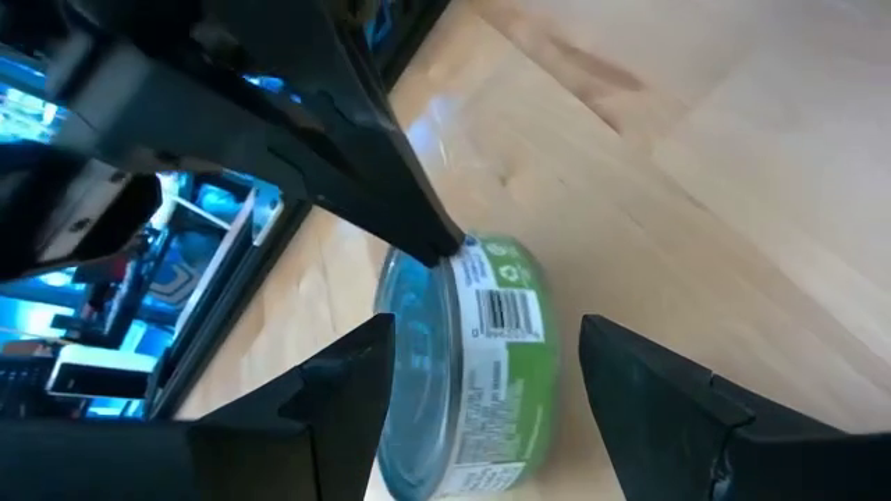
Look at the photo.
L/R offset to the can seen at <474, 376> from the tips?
Left 0.4 cm
